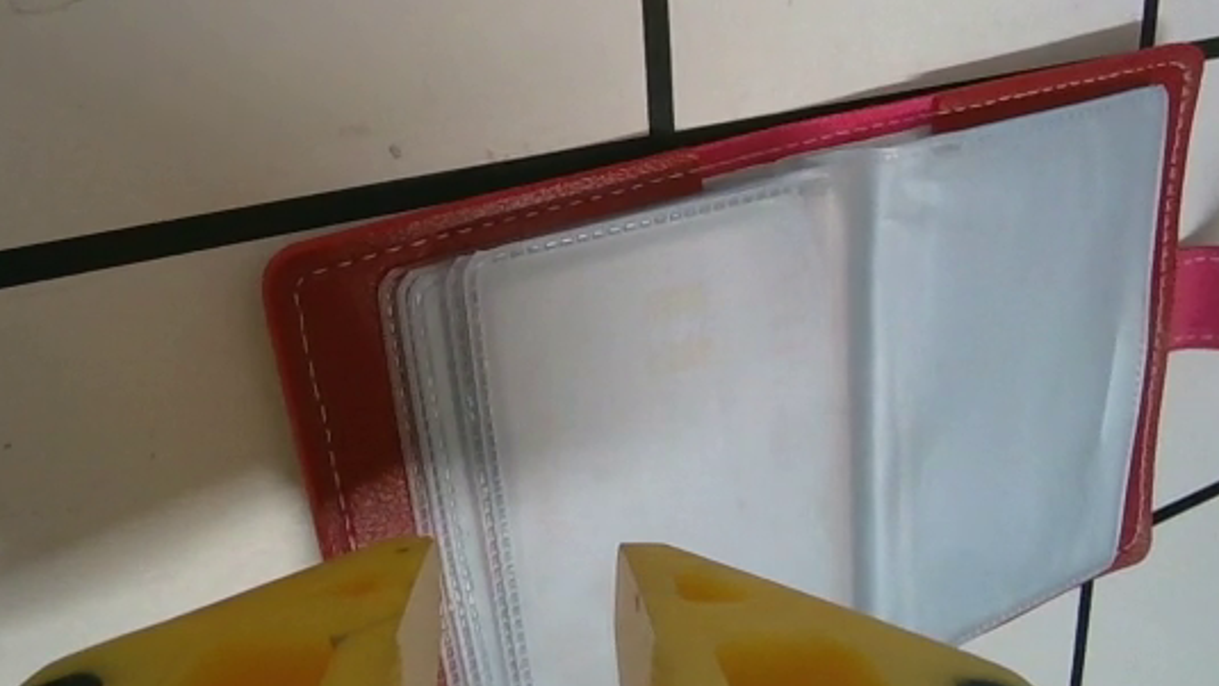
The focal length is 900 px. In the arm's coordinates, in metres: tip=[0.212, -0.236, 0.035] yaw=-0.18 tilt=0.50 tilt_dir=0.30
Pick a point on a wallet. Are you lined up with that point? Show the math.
Wallet: at (835, 354)
Going straight down, the gripper lands at: (453, 494)
Gap right in the picture ≈ 0.058 m
Gap up in the picture ≈ 0.010 m
Picture right, in the arm's axes = (cos(yaw), sin(yaw)) = (cos(-0.18), sin(-0.18)) = (0.984, -0.179)
Picture up, in the arm's axes = (-sin(yaw), cos(yaw)) = (0.179, 0.984)
Move = gap right · picture right + gap up · picture up = 0.058 · (0.984, -0.179) + 0.010 · (0.179, 0.984) = (0.059, -0.001) m
Target = tip + move = (0.212, -0.236) + (0.059, -0.001) = (0.271, -0.237) m
Length of the move = √(0.059² + (-0.001)²) = 0.059 m
Lined up (within 0.02 m)? 0.059 ≥ 0.02, so no
